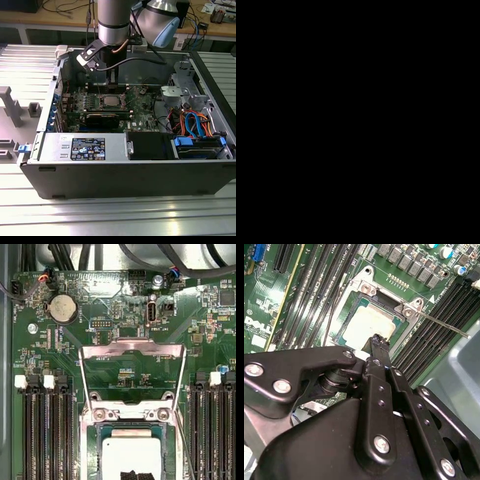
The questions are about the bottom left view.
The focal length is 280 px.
Camera distance of the cpu cover near [132, 349]? In mm, please. Roughly is fine. Write numbers in words. Answer: Two hundred three millimetres
Guess how far the spot at [148, 476] is from the lens. In mm, please. Roughly is fine. Write numbers in words. Answer: One hundred forty-eight millimetres
Compute the depth of the spot at [33, 387] in camera coordinates. In mm, please. Roughly is fine. Write numbers in words. Answer: One hundred ninety-nine millimetres
